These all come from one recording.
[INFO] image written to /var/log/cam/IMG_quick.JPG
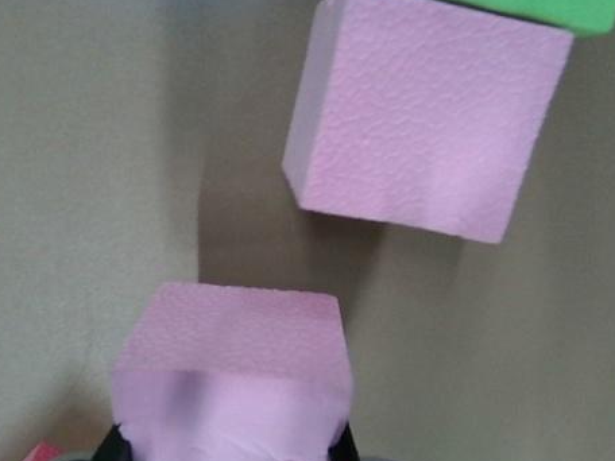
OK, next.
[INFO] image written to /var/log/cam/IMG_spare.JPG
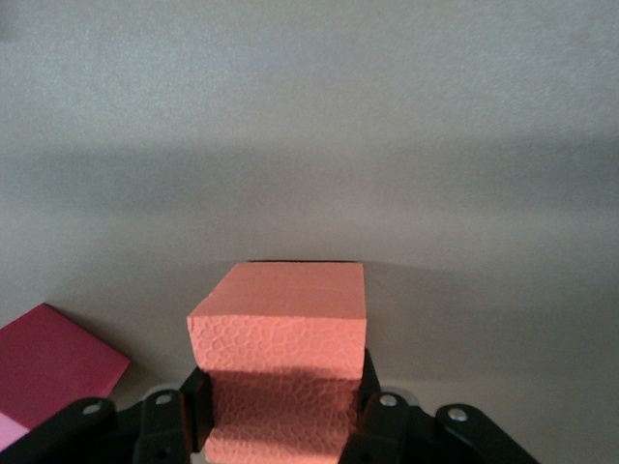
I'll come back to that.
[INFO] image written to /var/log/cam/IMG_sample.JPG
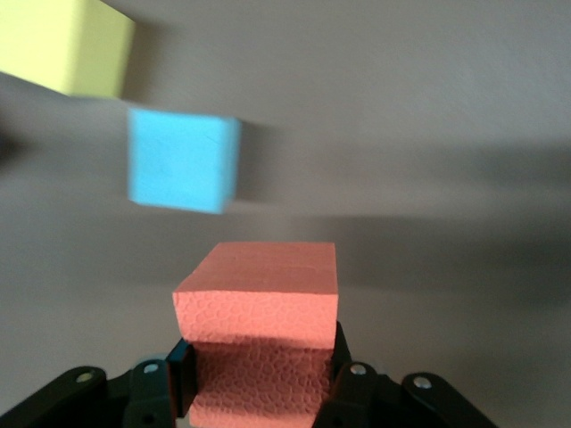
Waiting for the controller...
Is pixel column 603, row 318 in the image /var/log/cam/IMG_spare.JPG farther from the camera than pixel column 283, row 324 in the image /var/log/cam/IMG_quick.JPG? Yep
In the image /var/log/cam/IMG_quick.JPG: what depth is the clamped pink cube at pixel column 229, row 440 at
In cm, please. 12.8 centimeters
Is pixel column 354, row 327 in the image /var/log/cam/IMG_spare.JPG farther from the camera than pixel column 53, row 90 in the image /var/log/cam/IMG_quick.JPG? Nope
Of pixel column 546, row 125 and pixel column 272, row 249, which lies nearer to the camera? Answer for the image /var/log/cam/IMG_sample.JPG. Pixel column 272, row 249
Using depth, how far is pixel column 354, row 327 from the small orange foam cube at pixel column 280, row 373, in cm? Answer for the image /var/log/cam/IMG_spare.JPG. 3.0 centimeters
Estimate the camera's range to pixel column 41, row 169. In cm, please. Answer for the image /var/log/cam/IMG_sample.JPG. 28.9 centimeters
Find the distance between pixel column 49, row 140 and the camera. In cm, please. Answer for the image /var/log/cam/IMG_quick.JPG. 18.7 centimeters
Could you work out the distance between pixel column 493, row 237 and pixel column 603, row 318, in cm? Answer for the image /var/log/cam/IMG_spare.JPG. 6.7 centimeters
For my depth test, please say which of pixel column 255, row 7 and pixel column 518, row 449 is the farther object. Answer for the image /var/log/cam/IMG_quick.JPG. Pixel column 518, row 449
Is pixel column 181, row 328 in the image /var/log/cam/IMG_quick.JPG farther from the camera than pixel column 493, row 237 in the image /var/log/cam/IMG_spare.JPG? Nope
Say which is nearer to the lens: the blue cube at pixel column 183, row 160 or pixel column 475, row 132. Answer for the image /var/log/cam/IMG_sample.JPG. The blue cube at pixel column 183, row 160
